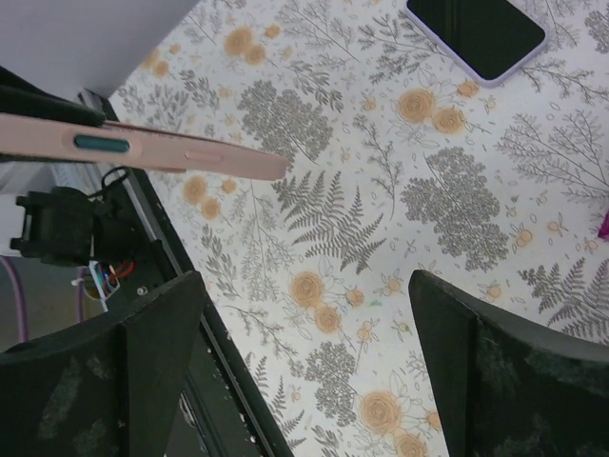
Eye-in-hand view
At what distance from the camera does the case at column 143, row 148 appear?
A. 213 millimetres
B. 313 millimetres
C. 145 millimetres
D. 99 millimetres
C
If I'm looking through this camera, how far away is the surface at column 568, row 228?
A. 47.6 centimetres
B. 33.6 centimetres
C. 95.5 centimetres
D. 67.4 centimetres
B
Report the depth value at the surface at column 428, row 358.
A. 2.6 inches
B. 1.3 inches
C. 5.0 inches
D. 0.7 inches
C
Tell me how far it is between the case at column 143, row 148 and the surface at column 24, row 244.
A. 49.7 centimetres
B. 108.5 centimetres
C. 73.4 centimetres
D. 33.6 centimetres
D
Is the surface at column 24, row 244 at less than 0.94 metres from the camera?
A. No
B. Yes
B
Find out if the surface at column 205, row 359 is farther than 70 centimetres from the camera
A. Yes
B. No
B
